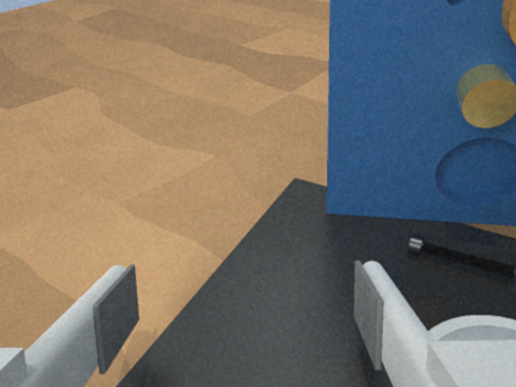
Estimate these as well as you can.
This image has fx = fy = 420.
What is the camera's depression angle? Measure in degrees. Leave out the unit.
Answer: 38
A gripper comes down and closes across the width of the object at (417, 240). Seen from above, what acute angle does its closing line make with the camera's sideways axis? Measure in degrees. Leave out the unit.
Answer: 57
